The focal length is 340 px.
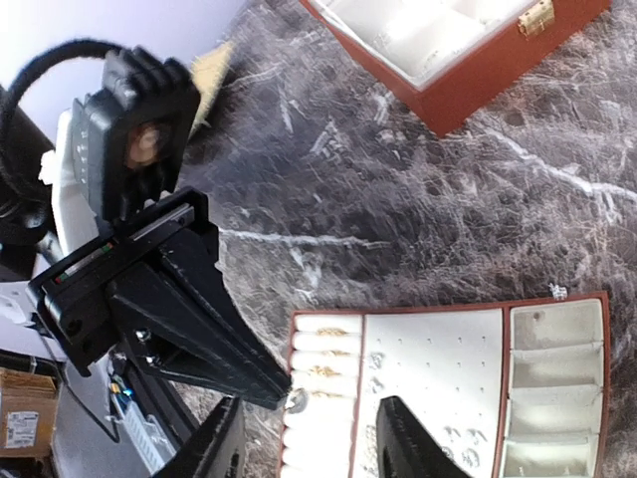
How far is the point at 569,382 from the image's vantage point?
13.1 cm

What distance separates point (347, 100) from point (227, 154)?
0.18m

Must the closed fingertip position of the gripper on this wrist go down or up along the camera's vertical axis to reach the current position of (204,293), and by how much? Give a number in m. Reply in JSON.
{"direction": "up", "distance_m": 0.031}

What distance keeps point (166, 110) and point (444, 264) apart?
19.3 centimetres

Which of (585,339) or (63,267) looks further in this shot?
(585,339)

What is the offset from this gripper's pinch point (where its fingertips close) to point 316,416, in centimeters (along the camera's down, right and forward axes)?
(6.9, 0.4, 11.9)

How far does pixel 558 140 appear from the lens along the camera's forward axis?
0.19 metres

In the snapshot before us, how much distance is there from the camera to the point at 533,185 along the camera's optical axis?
19.3 centimetres

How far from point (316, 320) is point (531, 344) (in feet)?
0.48

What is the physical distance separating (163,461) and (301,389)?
0.24 m

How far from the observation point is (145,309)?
0.11 m

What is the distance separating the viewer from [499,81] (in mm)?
215

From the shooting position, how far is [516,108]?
0.704ft

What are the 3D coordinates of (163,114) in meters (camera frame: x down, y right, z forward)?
(-0.037, -0.043, 0.089)

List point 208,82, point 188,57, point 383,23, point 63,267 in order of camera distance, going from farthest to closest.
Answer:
point 188,57 > point 208,82 > point 383,23 > point 63,267

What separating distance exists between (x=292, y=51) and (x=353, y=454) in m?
0.46

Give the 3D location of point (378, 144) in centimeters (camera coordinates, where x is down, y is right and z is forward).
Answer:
(-8.2, 6.0, 28.3)

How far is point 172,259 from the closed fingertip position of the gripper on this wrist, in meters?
0.08

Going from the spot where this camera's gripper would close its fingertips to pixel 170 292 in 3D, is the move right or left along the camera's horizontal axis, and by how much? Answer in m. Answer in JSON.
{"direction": "left", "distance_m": 0.054}

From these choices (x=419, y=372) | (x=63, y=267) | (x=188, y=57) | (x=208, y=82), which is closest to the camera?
(x=63, y=267)

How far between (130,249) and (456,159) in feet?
0.73

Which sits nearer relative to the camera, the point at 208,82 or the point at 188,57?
the point at 208,82

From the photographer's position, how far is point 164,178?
0.11m

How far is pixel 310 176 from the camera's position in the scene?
1.050 ft

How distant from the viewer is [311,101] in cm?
35.7

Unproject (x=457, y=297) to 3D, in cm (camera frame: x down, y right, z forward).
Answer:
(3.7, 9.7, 20.6)
